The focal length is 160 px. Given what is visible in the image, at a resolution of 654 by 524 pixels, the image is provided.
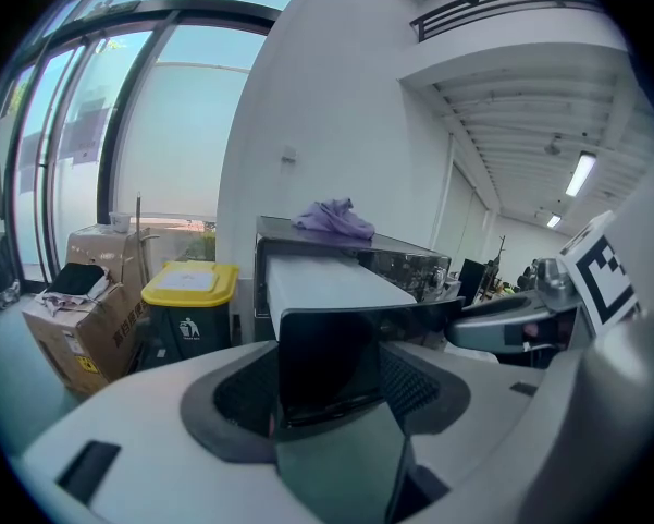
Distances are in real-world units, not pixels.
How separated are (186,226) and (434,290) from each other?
143.0 cm

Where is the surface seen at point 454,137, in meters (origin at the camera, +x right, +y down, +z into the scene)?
(1.756, -1.731, 1.595)

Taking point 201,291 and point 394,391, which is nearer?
point 394,391

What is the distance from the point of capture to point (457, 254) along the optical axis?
2971 millimetres

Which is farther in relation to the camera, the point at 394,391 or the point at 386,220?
the point at 386,220

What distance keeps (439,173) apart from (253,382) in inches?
96.38

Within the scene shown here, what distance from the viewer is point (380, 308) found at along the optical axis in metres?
0.095

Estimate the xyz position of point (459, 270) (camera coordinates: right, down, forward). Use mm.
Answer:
(3250, 209, 3361)

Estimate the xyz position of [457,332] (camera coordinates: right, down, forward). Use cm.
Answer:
(12.8, 6.9, 12.7)

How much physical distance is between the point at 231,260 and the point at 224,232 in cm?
17.3

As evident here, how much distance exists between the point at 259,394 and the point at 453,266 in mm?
4031

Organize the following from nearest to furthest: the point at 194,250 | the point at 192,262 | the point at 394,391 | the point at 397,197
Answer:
1. the point at 394,391
2. the point at 192,262
3. the point at 194,250
4. the point at 397,197

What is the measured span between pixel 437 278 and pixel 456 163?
2893 millimetres

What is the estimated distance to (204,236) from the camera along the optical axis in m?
1.001

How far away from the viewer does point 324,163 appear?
1.007 metres

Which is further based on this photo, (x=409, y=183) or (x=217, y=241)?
(x=409, y=183)

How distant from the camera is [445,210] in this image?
7.152 feet

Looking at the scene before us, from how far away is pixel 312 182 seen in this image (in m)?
1.012

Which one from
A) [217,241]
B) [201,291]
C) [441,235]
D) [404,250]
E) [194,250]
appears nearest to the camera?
[404,250]

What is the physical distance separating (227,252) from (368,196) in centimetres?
109.5

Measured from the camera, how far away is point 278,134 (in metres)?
0.812

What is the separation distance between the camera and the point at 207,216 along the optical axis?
3.162 ft

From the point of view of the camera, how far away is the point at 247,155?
2.549 feet
